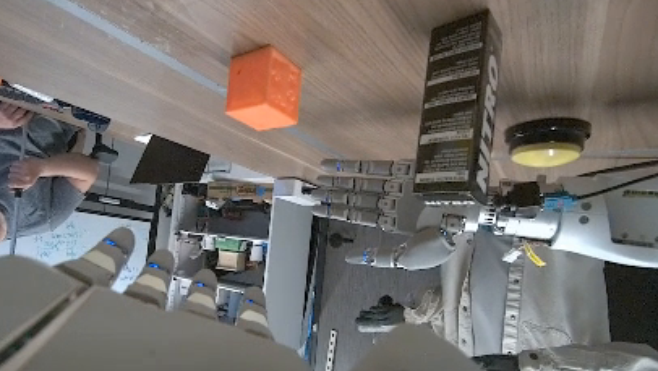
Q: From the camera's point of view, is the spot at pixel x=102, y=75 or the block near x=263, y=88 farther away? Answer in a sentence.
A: That would be the spot at pixel x=102, y=75.
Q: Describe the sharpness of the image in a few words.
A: Slightly soft and grainy
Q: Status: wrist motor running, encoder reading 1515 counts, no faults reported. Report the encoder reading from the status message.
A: 1515 counts
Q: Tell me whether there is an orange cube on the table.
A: Yes, an orange cube is on the table.
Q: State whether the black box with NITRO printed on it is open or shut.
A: The black box appears to be shut.
